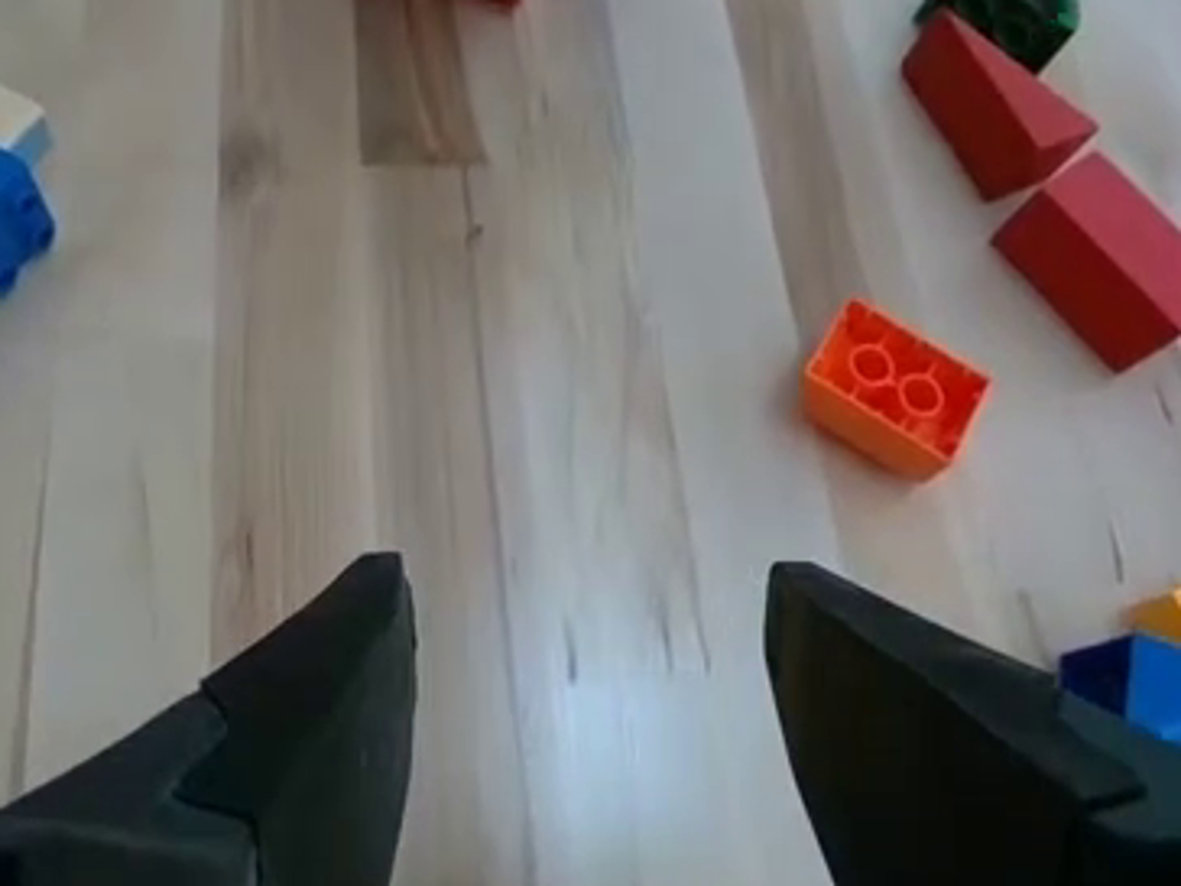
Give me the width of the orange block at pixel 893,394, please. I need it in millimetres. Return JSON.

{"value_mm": 48}

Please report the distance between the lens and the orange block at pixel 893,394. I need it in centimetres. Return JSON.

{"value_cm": 30.1}

